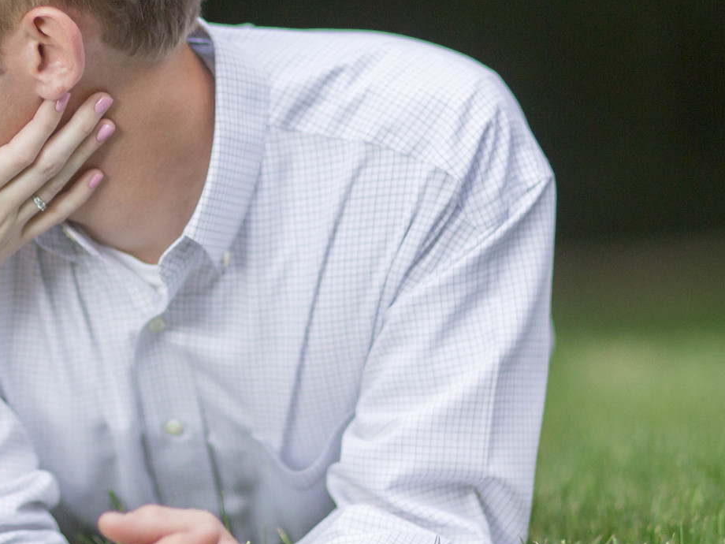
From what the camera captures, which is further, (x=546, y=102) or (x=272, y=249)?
(x=546, y=102)

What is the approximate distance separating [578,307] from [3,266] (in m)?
8.78

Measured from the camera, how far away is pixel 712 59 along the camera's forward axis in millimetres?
18871

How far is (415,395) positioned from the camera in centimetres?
297

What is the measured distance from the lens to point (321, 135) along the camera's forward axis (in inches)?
124

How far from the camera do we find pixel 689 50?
18.7 m

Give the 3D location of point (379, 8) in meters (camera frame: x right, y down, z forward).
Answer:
(0.17, -2.64, 15.96)

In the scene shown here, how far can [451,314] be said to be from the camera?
3.00 metres

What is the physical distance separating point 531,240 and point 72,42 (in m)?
0.94

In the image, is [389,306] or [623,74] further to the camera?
[623,74]

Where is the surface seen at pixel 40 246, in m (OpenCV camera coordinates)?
(-0.64, -0.05, 3.14)

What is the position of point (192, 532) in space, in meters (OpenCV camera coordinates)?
(-0.26, 0.40, 2.46)

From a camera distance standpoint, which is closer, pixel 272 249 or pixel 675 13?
pixel 272 249

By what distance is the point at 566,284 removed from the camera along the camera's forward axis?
12803mm

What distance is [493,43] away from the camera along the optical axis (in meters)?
16.9

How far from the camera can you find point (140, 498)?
3.35 m

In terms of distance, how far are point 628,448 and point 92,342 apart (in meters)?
2.05

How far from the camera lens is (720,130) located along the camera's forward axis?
19.0m

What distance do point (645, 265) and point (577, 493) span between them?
9478mm

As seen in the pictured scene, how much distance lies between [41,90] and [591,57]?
51.3 feet

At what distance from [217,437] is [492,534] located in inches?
23.7
